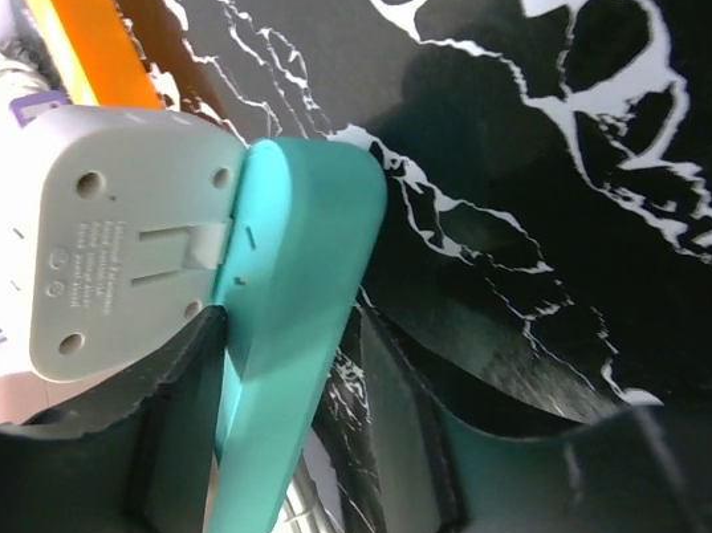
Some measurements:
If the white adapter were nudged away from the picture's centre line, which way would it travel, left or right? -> Left.
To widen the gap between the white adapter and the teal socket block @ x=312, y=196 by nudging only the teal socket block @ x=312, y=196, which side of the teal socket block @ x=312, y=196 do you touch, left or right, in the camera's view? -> Left.
